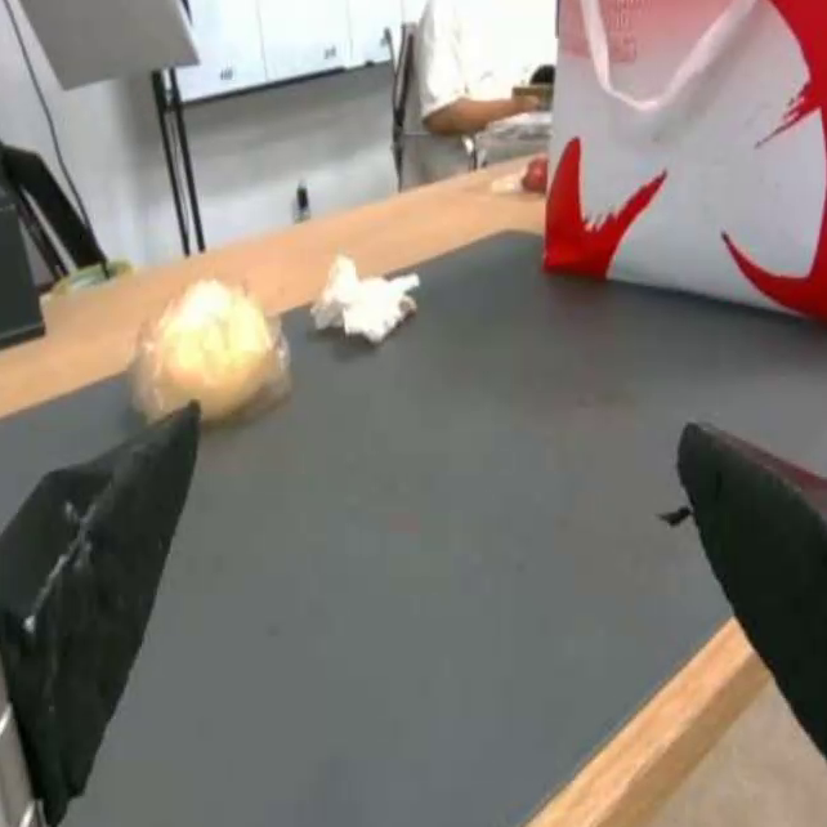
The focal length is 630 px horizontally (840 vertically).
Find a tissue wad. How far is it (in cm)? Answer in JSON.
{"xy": [365, 302], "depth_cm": 43.9}
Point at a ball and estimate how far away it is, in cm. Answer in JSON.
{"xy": [210, 351], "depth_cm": 35.0}
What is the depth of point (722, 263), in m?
0.40
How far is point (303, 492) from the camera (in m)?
0.31
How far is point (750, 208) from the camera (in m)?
0.37
